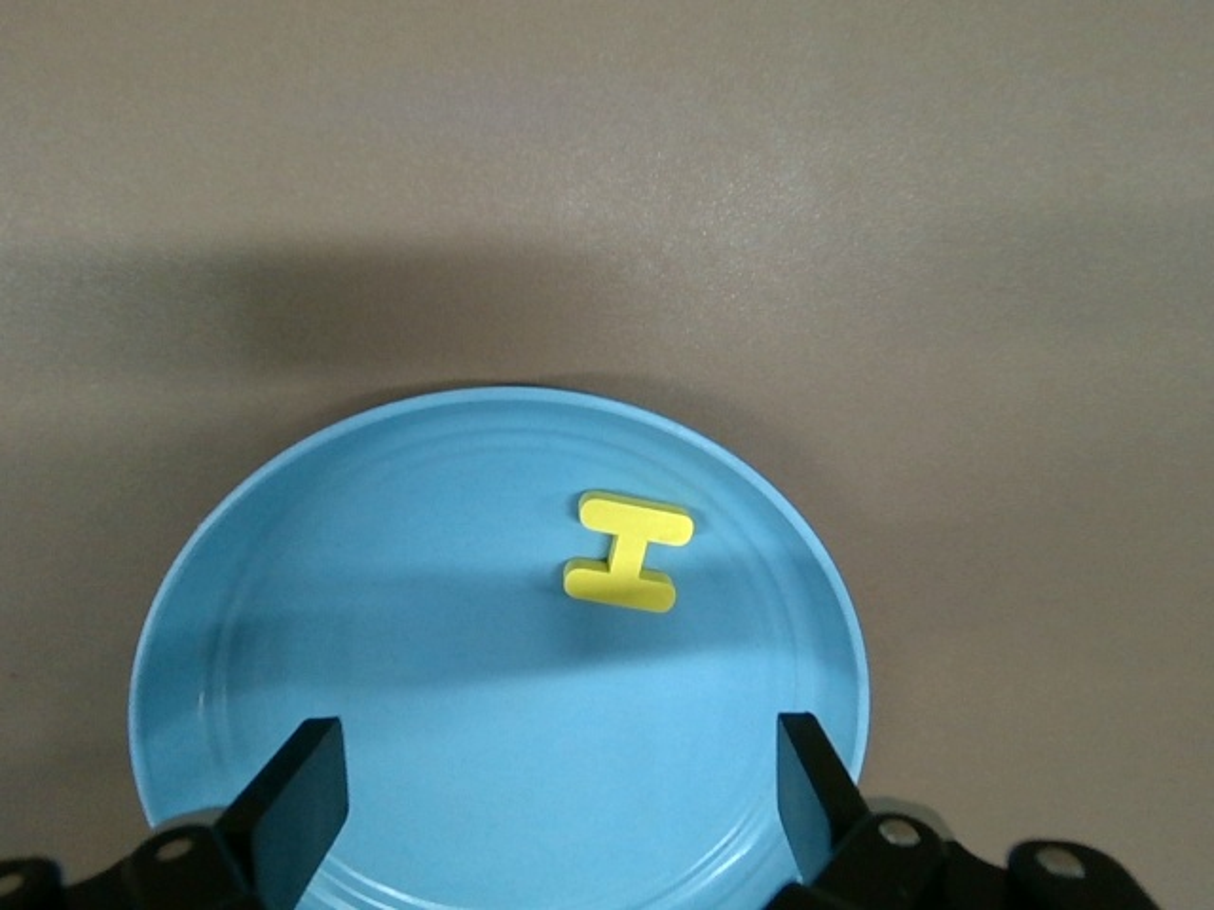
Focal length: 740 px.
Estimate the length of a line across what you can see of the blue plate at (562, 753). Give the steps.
Physical size ≈ 18.5 cm
Edges: (139, 648), (862, 648)
Apparent size = 862 − 139 = 723 px
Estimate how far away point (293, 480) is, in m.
0.18
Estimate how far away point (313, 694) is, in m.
0.21
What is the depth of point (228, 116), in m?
0.18
